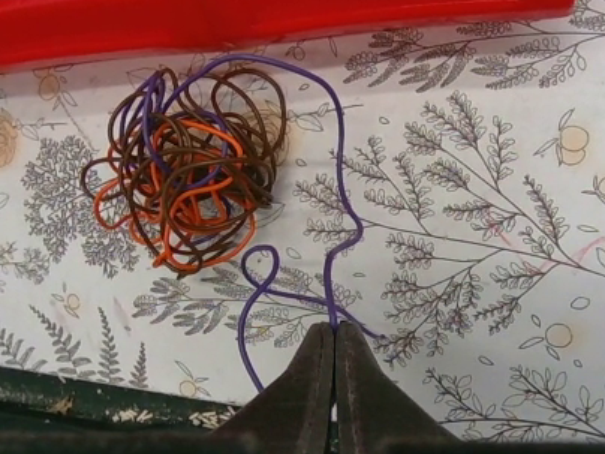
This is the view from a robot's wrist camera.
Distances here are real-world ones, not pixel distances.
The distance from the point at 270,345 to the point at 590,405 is 13 cm.
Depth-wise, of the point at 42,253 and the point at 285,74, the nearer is the point at 285,74.
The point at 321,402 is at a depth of 9 cm.
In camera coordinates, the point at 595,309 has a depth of 20 cm.
